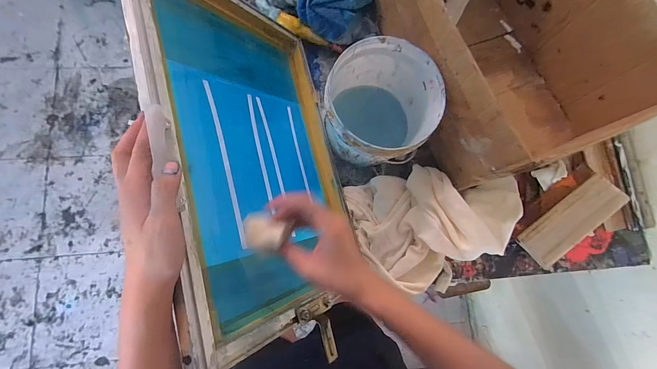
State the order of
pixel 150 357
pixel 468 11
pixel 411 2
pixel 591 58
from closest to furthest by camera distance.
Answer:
pixel 150 357 → pixel 411 2 → pixel 591 58 → pixel 468 11

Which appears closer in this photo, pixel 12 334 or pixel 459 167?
pixel 459 167

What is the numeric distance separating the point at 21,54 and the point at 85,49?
0.338 m

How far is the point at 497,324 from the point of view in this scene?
1289 mm

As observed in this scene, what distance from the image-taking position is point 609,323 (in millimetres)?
826

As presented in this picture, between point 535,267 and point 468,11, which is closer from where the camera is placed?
point 535,267

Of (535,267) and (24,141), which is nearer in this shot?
(535,267)

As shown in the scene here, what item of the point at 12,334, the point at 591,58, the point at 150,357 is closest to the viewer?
the point at 150,357

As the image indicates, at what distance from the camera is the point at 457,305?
60.61 inches

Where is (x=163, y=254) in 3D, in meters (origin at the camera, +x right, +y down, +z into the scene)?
(-0.159, 0.068, 0.284)

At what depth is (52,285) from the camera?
1.386m

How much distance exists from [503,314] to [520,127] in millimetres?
907

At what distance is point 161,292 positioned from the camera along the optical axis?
290 millimetres

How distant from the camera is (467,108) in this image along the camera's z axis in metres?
0.518

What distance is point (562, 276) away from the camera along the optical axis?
37.56 inches

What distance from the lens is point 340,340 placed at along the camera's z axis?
1.694 feet

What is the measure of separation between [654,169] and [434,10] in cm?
66.2

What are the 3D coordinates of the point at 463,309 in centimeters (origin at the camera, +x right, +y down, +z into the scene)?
(69.8, 64.6, 152.2)

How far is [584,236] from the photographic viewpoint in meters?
0.682

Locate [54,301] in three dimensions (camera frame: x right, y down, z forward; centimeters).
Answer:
(-128.3, 54.6, 138.1)

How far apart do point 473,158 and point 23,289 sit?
6.406 ft

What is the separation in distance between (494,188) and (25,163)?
2075 mm

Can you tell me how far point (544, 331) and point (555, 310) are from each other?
123 mm
